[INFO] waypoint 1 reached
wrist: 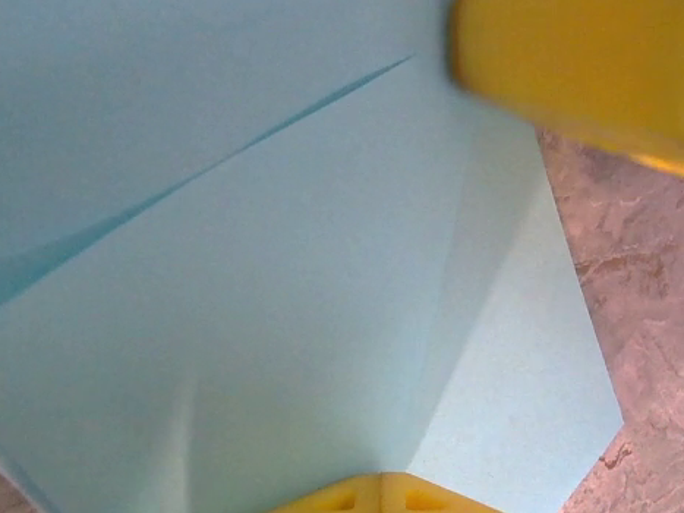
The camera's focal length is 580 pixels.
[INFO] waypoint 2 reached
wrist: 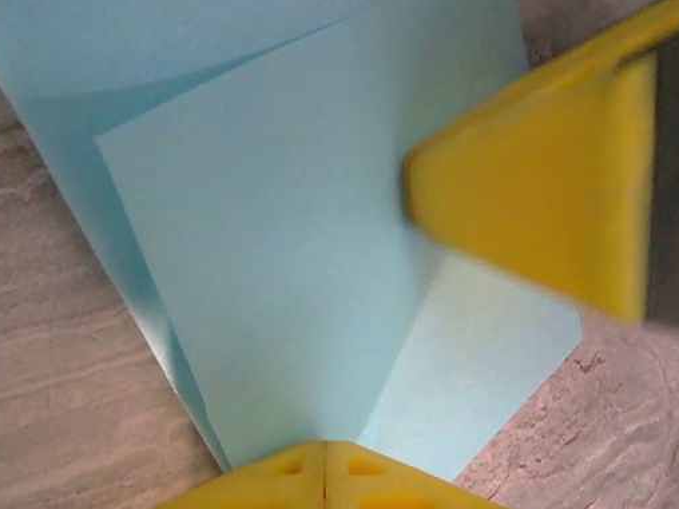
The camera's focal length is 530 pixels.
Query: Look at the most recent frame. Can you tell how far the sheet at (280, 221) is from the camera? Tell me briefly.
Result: 0.083 m.
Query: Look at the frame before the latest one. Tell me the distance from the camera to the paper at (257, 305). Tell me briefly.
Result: Maybe 0.076 m.
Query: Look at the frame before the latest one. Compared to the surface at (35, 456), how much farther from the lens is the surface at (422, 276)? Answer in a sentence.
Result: The gap is 0.032 m.
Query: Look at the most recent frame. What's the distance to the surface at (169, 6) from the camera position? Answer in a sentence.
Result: That's 0.068 m.
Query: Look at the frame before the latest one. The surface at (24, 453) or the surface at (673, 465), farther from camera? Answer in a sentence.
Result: The surface at (673, 465) is more distant.
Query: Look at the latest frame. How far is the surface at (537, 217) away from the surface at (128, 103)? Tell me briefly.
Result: ~0.059 m
